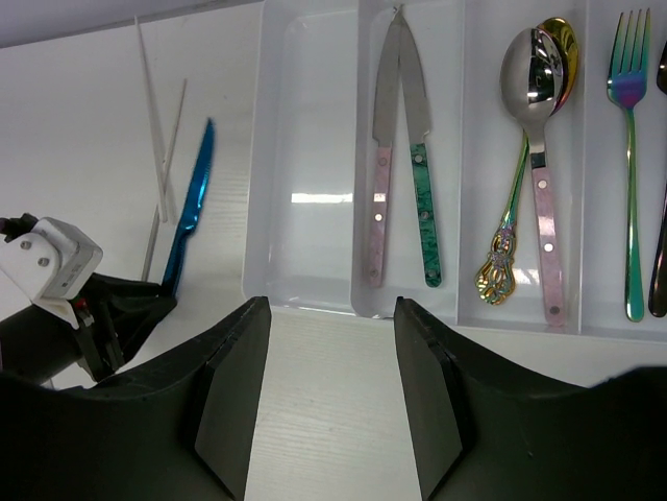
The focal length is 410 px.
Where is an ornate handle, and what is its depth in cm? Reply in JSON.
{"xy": [505, 252], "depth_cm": 31.3}
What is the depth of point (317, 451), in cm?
36.9
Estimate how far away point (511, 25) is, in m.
0.316
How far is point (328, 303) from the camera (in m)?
0.365
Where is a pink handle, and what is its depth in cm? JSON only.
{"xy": [542, 209], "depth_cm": 29.9}
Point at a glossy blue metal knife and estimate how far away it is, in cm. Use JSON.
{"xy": [193, 204], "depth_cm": 41.7}
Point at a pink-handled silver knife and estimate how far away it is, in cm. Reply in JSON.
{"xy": [377, 199], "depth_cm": 34.8}
